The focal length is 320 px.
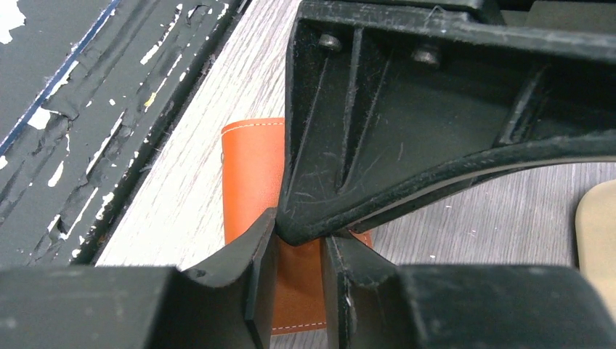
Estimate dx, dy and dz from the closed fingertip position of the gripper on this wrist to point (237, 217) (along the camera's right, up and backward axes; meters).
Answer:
(-0.029, -0.001, -0.004)

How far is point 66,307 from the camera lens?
1.23 inches

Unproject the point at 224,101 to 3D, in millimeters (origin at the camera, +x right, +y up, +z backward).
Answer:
(-49, 47, -193)

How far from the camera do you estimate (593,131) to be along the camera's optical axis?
0.06m

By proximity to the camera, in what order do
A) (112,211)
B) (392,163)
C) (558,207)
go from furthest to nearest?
(558,207) > (112,211) > (392,163)

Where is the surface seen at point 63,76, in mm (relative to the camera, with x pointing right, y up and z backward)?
(-137, 58, -177)

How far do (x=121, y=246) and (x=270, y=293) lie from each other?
9.3 cm

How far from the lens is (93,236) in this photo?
16.1 cm

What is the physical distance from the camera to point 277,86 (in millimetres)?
202

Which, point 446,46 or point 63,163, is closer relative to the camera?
point 446,46

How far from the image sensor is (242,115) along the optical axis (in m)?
0.19

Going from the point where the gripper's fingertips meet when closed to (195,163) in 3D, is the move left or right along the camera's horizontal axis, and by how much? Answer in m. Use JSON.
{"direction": "left", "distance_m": 0.059}

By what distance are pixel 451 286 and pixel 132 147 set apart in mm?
183

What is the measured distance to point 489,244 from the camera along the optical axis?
7.85 inches

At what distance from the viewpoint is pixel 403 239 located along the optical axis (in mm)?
190

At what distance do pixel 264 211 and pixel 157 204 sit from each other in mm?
68

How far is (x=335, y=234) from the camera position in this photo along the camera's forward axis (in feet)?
0.35

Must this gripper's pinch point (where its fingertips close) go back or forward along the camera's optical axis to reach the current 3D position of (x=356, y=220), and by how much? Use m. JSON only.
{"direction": "back", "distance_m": 0.050}

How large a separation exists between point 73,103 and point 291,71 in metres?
0.15

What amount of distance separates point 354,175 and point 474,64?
43mm

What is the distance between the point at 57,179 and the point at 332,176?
0.15 m

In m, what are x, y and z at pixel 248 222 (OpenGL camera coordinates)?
(-0.027, -0.021, -0.152)

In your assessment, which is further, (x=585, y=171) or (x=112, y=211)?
(x=585, y=171)

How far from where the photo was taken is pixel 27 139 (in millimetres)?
165

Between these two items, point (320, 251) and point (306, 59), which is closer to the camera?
point (306, 59)

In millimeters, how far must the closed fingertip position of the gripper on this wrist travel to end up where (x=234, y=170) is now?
40

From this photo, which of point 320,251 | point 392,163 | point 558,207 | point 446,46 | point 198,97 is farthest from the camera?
point 558,207
